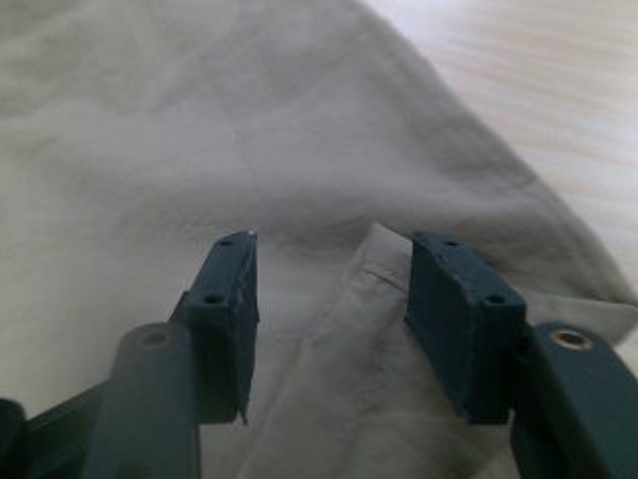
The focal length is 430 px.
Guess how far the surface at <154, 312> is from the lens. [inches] Approx. 6.2 inches.
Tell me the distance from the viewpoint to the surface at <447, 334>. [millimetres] Approx. 85 millimetres.
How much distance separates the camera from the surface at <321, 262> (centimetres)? Approx. 16.1 centimetres.
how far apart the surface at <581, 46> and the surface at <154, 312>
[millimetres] Approx. 232 millimetres.
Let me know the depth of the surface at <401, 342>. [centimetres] Approx. 12.3 centimetres.
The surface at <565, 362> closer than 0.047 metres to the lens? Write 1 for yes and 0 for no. 0
